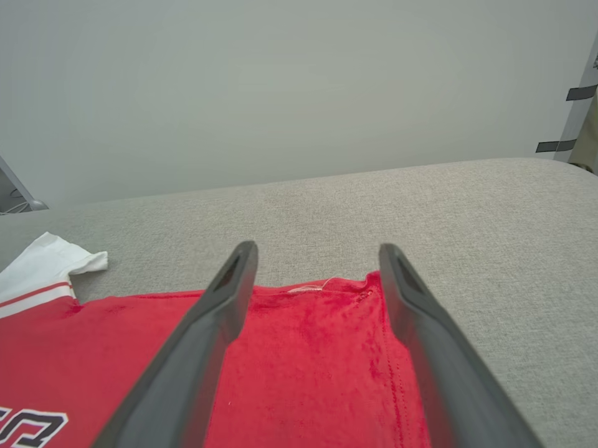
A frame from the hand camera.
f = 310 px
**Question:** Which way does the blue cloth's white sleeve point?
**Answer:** The cloth is red, not blue; sleeve points up and right.

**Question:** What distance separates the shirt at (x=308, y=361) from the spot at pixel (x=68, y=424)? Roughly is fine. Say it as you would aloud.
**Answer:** Sixteen centimetres.

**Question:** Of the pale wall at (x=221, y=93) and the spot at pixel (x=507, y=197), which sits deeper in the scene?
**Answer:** The pale wall at (x=221, y=93).

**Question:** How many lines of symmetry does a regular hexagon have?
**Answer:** A regular hexagon has six lines of symmetry.

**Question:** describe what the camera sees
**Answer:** Two dark gripper fingers hover over a red garment with a white, red-striped sleeve, laid on a grey textured surface in front of a plain pale wall.

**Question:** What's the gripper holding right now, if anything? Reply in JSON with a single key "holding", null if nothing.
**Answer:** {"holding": null}

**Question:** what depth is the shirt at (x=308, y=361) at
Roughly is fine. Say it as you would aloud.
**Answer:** Twenty centimetres.

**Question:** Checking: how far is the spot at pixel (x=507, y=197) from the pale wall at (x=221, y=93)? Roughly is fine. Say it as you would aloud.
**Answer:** Forty-eight centimetres.

